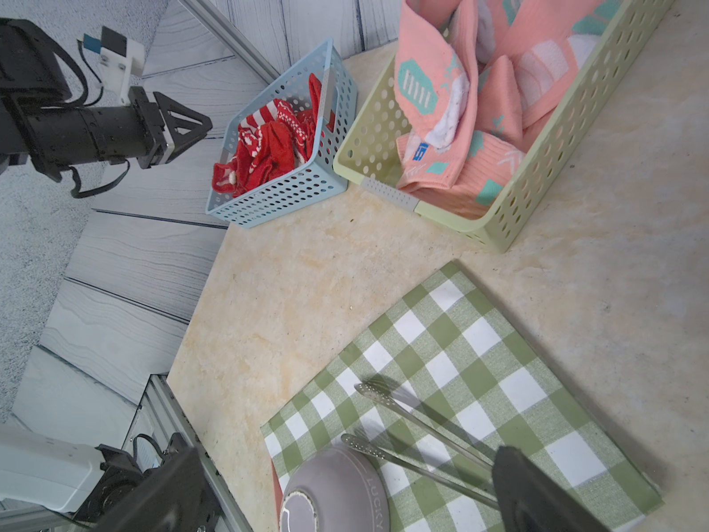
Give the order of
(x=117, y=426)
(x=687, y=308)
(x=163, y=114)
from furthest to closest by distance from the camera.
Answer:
(x=117, y=426) > (x=163, y=114) > (x=687, y=308)

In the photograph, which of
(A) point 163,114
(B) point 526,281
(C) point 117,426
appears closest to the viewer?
(B) point 526,281

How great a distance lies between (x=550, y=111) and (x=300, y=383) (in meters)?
0.40

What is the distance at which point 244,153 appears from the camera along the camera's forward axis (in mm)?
516

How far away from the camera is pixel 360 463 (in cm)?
28.4

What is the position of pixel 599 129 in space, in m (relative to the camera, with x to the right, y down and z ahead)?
(0.215, -0.111, 0.272)

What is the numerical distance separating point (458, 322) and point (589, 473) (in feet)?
0.42

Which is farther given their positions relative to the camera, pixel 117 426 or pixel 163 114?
pixel 117 426

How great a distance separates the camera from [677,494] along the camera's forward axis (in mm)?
177

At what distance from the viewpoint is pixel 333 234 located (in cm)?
44.8

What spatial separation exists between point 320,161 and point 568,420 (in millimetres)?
363

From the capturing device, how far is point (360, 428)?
315 mm

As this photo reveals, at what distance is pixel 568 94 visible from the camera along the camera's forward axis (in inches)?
8.65

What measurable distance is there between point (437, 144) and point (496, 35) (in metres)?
0.10

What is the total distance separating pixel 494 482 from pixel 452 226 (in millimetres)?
181

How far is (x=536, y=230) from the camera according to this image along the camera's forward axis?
0.28 metres

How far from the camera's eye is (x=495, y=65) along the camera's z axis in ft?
0.92

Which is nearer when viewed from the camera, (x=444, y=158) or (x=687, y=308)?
(x=687, y=308)

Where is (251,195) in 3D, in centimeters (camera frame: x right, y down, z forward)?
(-16.6, -10.5, 48.6)

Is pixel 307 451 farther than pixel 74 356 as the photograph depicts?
No

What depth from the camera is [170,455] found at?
511 millimetres

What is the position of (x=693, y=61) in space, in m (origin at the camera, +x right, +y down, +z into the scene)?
(0.265, -0.148, 0.248)

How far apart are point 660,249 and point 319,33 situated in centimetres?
60.8
